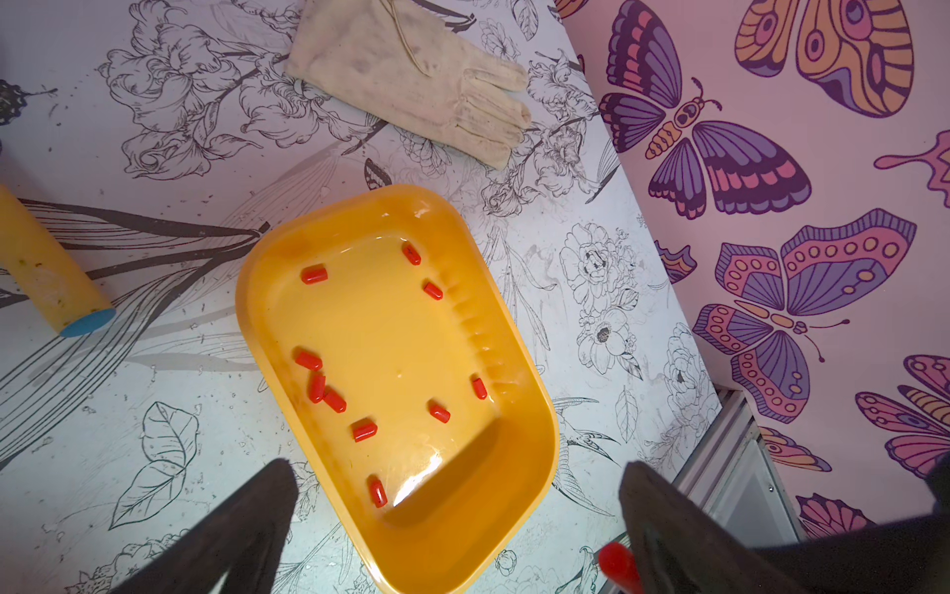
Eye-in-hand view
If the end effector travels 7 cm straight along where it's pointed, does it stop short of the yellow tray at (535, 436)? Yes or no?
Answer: Yes.
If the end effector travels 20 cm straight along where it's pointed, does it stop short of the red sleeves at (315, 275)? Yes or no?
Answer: No.
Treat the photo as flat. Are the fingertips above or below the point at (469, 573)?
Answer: In the photo, the fingertips are above the point at (469, 573).
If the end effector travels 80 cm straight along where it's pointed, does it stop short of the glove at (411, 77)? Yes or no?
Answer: No.
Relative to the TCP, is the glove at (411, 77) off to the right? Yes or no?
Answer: No.
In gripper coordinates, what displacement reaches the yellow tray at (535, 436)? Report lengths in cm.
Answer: The gripper should go 6.7 cm to the right, 14.8 cm down and 14.2 cm forward.
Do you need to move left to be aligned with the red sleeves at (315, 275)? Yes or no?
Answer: Yes.
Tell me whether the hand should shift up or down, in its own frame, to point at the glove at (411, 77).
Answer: In the gripper's frame, pointing straight at the glove at (411, 77) requires the gripper to move up.
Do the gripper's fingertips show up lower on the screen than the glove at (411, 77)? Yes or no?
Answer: Yes.
